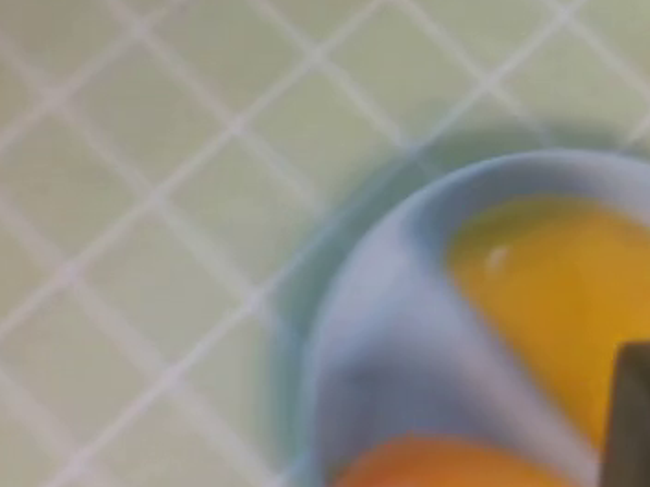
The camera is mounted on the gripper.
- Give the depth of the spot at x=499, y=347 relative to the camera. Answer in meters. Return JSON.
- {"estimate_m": 0.391}
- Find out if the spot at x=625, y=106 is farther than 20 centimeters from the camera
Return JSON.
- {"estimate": true}
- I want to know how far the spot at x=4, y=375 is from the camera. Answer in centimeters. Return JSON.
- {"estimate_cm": 35.9}
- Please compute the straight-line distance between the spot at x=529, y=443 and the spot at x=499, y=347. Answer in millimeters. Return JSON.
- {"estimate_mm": 34}
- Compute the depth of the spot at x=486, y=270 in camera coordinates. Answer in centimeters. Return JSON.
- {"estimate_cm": 38.1}
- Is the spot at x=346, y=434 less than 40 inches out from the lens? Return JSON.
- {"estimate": true}
